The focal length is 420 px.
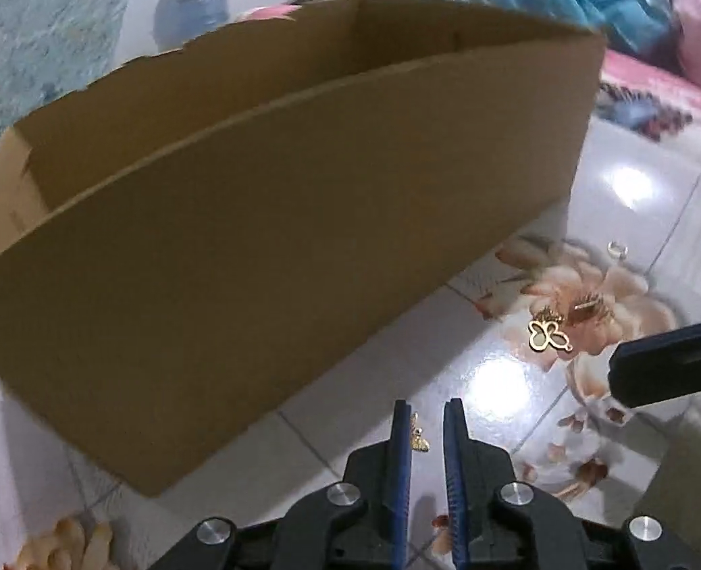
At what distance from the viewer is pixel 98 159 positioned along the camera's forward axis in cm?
23.9

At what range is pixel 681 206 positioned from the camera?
210 mm

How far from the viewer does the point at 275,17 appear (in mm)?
265

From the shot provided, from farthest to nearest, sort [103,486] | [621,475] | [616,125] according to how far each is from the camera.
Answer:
1. [616,125]
2. [103,486]
3. [621,475]

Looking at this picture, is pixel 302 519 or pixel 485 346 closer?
pixel 302 519

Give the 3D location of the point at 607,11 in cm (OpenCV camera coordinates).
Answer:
(38.5, -46.2, 46.9)

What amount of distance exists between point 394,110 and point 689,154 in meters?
0.31

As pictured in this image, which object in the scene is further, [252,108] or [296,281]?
[252,108]

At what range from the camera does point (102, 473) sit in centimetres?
14.2

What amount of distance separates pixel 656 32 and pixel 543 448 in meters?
0.67

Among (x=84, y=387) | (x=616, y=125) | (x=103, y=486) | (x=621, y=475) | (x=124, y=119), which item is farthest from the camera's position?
(x=616, y=125)

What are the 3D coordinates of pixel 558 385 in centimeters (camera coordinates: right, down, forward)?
(8.3, 4.0, 14.9)

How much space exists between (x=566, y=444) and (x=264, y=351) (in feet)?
0.37

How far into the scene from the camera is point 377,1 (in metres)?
0.28

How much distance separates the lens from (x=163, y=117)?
0.26 m

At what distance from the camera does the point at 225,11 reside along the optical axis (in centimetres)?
158.0

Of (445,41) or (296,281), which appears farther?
(445,41)

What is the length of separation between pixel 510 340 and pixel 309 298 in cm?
9.0

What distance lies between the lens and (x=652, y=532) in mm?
50

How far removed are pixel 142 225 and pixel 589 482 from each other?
15.9cm

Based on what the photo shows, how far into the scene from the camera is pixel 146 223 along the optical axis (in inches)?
3.33

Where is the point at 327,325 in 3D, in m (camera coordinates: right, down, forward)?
(-0.009, 0.014, 0.150)

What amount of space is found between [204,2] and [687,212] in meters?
1.97
